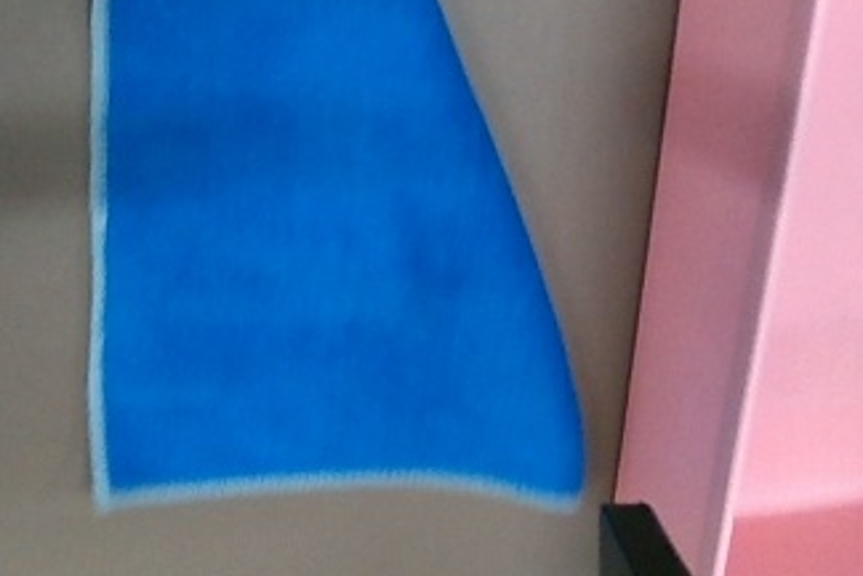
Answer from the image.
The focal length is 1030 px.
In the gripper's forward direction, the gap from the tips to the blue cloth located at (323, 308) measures 26 cm.
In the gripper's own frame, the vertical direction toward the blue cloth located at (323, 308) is down.
